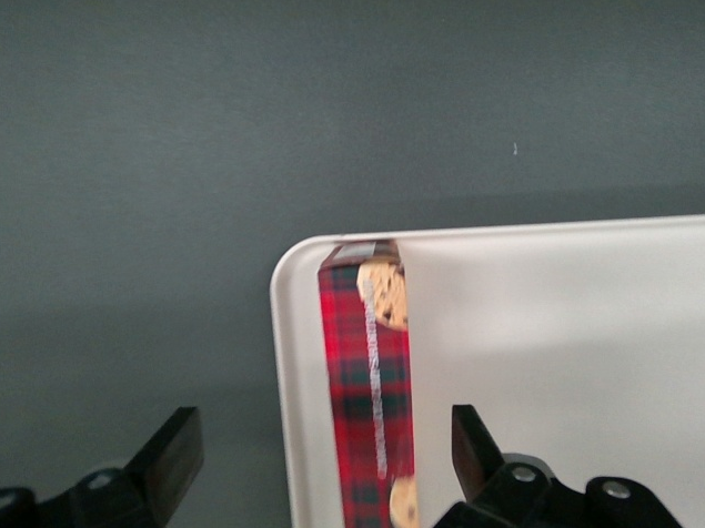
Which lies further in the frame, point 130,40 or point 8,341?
point 8,341

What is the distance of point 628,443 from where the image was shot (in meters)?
0.268

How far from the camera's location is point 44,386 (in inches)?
10.84

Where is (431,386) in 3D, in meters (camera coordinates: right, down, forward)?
(0.049, 0.077, 0.267)

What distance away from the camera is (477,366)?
0.868 feet

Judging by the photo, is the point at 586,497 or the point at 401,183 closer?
the point at 586,497

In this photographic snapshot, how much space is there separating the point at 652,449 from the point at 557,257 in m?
0.139

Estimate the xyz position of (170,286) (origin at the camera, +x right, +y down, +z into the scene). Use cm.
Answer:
(-11.2, 1.4, 26.5)

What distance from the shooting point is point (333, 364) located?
19.0 centimetres

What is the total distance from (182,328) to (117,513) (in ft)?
0.622

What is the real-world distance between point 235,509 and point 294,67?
282 millimetres

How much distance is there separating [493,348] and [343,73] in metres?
0.186

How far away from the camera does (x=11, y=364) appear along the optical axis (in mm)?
274

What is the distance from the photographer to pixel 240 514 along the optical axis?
11.14 inches

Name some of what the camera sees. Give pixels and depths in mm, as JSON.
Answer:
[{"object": "red cookie box", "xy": [368, 376], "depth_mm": 188}, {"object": "pale pink tray", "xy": [551, 332], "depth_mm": 260}]

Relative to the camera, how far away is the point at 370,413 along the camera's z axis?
0.190m

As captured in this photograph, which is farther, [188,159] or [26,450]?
[26,450]

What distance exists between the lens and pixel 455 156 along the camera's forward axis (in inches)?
9.87
